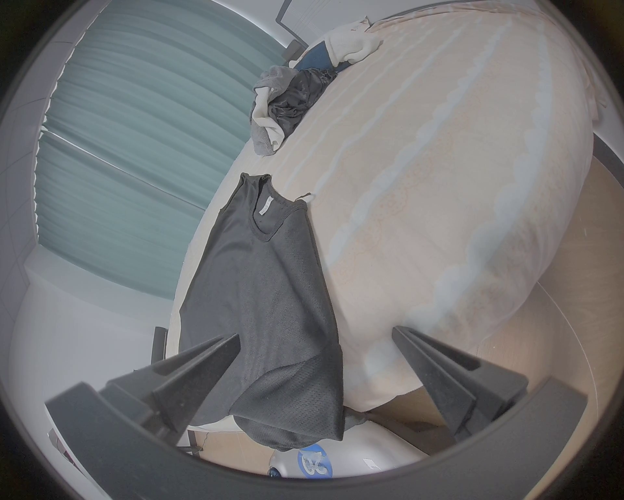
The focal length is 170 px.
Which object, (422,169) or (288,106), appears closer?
(422,169)

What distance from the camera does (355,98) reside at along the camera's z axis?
0.652 feet

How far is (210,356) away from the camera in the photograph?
0.062 m

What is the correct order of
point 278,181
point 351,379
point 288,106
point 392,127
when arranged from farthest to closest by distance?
1. point 288,106
2. point 278,181
3. point 392,127
4. point 351,379

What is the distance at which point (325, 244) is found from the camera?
0.138m

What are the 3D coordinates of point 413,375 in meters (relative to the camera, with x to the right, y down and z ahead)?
(0.056, 0.069, 0.071)

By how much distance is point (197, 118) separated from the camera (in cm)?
102.1

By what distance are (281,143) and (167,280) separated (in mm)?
2451

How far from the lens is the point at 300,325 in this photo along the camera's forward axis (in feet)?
0.398

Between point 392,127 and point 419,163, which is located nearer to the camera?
point 419,163

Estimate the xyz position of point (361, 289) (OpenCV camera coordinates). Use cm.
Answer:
(3.1, 2.5, 10.2)

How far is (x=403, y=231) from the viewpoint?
94 millimetres

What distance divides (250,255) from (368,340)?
0.194m

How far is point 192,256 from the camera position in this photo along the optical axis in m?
0.799

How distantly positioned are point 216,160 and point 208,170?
0.407 ft

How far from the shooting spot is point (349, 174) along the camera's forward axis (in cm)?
14.6

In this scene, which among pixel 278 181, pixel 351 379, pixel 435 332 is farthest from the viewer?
pixel 278 181

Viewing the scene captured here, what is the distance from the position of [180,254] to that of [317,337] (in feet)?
7.327

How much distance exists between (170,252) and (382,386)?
2290mm

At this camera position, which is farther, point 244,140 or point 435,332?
point 244,140

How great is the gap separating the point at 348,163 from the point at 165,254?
228.2cm

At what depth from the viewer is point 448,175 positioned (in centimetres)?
8.1

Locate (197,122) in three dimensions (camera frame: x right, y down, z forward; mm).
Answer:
(-971, -1085, 1047)
